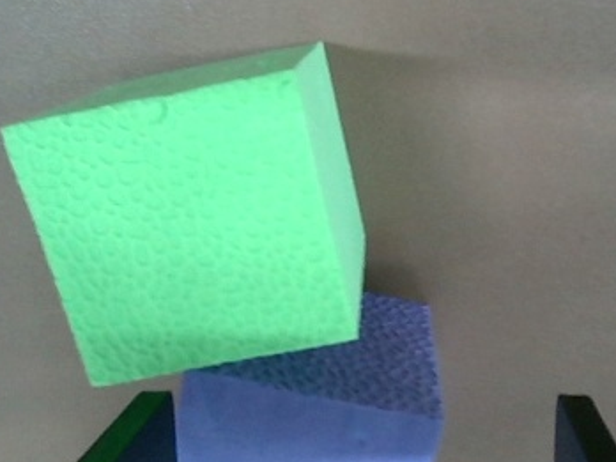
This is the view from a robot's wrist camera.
> If the purple block at pixel column 305, row 448 were shoved sideways into the green block at pixel column 192, row 200, which side of the purple block at pixel column 305, row 448 would take the hit, right or left, as the camera sees it?
left
> If the picture were reflected across its vertical centre line, is the purple block at pixel column 305, row 448 then to the right or left of the green block at pixel column 192, row 200?
left
